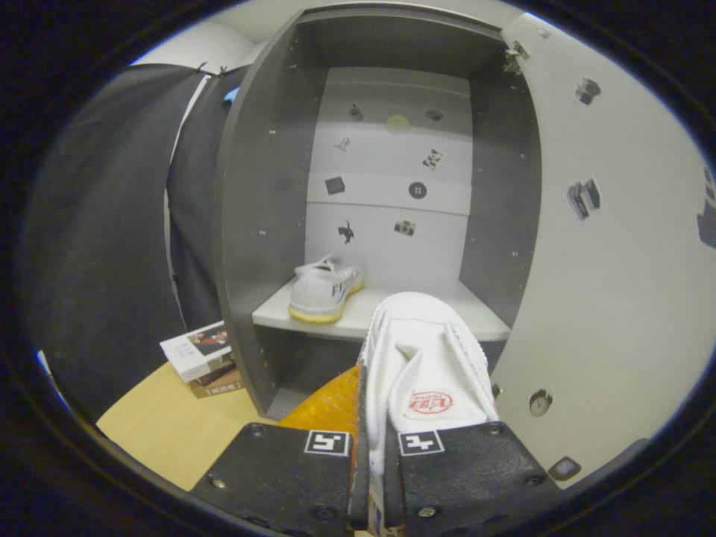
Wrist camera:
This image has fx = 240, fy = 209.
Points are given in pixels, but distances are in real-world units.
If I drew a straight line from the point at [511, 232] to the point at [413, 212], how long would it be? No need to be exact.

Roughly 9 inches.

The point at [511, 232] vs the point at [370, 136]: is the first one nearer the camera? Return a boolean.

true

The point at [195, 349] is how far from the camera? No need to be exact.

Its depth is about 18 inches.

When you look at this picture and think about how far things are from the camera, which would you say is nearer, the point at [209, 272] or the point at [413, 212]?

The point at [413, 212] sits closer.

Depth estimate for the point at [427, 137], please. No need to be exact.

About 18 inches.

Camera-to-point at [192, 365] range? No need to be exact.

Around 16 inches.

